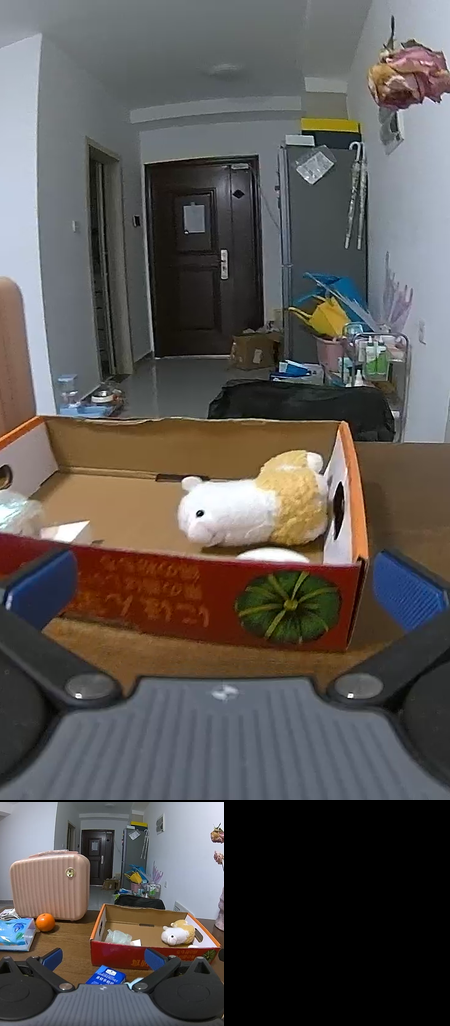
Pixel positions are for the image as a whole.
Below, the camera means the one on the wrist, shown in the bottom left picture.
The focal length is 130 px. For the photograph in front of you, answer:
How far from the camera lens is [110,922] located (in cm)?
46.6

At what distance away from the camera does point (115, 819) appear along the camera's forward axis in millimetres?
3593

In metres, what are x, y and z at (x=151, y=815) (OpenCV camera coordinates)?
(0.886, -2.112, 2.094)

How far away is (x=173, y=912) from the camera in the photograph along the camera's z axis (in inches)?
17.24

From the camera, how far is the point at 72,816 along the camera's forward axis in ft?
9.193

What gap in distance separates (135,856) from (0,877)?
11.199ft

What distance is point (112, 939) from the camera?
286 mm

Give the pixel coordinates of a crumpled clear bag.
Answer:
(117, 936)

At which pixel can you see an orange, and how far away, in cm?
(45, 922), 35.7 cm

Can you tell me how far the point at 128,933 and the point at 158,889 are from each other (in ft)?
5.522

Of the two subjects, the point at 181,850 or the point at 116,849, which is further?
the point at 116,849

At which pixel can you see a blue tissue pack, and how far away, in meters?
(11, 934), 0.256 meters

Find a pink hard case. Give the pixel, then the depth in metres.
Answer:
[49, 888], 0.385 metres

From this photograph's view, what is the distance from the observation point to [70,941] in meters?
0.345

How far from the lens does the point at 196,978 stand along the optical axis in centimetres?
5.7

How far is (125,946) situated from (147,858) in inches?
111.26

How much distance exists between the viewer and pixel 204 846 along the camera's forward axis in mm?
813

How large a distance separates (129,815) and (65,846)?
7.380ft

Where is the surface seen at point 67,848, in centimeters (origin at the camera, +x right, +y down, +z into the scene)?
(-119.7, -182.3, 305.9)

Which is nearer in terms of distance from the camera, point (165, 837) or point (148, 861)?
point (165, 837)

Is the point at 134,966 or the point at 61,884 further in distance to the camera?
the point at 61,884
